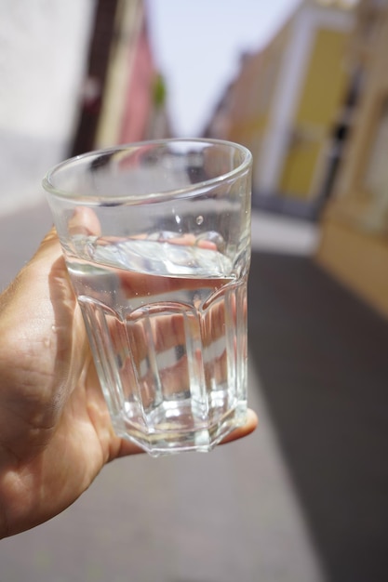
Input: Need the farther of the glass base and the glass rim from the camera. Tell me briefly.
Output: That would be the glass base.
Input: Tell me how far into the scene pixel [33, 433] sits, measured from the camera. Tell me briefly.
Output: It's about 33.5 centimeters away.
Input: Pixel [81, 274] — depth? Tell me briefly.
Output: Depth: 32.3 centimeters.
Input: Checking: how far is pixel [151, 308] from my camera right now? Tell me briefly.
Output: It's roughly 33.2 centimeters from the lens.
Input: From the camera, how far is pixel [115, 290]? Tell me briefly.
Output: It's about 32.2 centimeters away.
